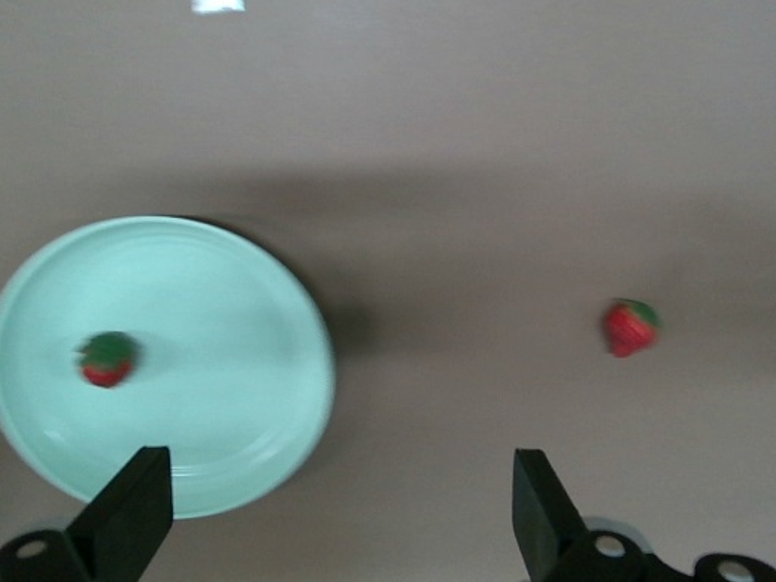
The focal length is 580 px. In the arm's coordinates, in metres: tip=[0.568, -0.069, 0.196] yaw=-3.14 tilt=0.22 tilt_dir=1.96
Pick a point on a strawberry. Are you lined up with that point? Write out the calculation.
Strawberry: at (633, 324)
Where the gripper would land: (336, 250)
Offset right in the picture ≈ 0.187 m
Offset up in the picture ≈ -0.052 m
Picture right, in the arm's axes = (cos(yaw), sin(yaw)) = (cos(-3.14), sin(-3.14)) = (-1.000, -0.002)
Picture up, in the arm's axes = (-sin(yaw), cos(yaw)) = (0.002, -1.000)
Move = offset right × picture right + offset up × picture up = 0.187 × (-1.000, -0.002) + (-0.052) × (0.002, -1.000) = (-0.187, 0.052) m
Goal = tip + move = (0.568, -0.069) + (-0.187, 0.052) = (0.381, -0.017) m
Distance to move = √((-0.187)² + 0.052²) = 0.194 m
Lined up (within 0.02 m)? 0.194 ≥ 0.02, so no
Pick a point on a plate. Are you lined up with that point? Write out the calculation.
Plate: at (229, 385)
Where the gripper would land: (336, 250)
Offset right in the picture ≈ -0.072 m
Offset up in the picture ≈ -0.085 m
Picture right, in the arm's axes = (cos(yaw), sin(yaw)) = (cos(-3.14), sin(-3.14)) = (-1.000, -0.002)
Picture up, in the arm's axes = (-sin(yaw), cos(yaw)) = (0.002, -1.000)
Move = offset right × picture right + offset up × picture up = -0.072 × (-1.000, -0.002) + (-0.085) × (0.002, -1.000) = (0.072, 0.085) m
Goal = tip + move = (0.568, -0.069) + (0.072, 0.085) = (0.640, 0.016) m
Distance to move = √(0.072² + 0.085²) = 0.111 m
Lined up (within 0.02 m)? 0.111 ≥ 0.02, so no
